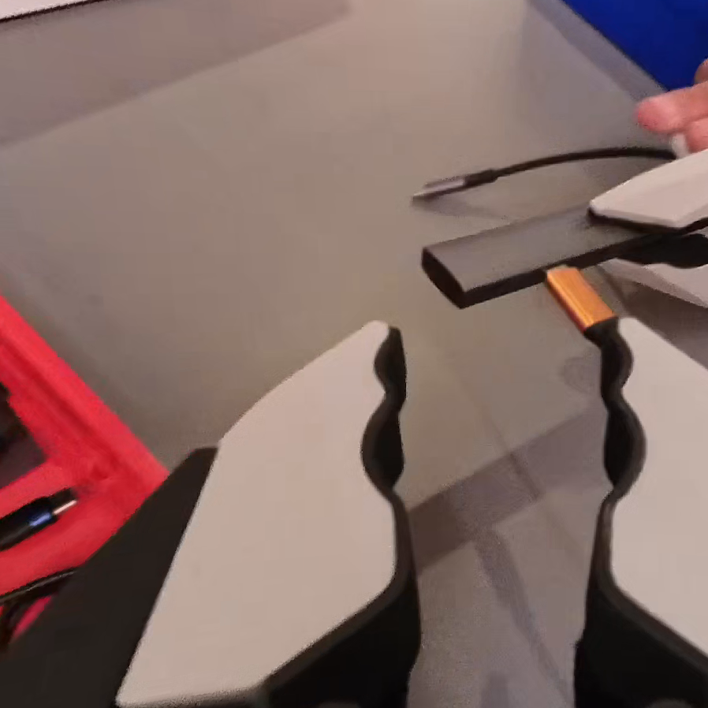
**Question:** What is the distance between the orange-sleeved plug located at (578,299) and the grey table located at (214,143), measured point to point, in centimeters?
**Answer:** Somewhere around 22.8 centimeters.

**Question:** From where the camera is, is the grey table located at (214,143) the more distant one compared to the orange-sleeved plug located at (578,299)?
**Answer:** yes

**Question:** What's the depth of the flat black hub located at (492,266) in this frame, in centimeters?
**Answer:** Approximately 16.9 centimeters.

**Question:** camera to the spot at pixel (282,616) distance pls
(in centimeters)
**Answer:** Maybe 7.1 centimeters.

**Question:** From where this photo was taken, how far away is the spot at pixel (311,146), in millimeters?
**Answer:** The spot at pixel (311,146) sits about 343 millimeters away.

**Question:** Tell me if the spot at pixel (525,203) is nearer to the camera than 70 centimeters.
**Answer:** yes

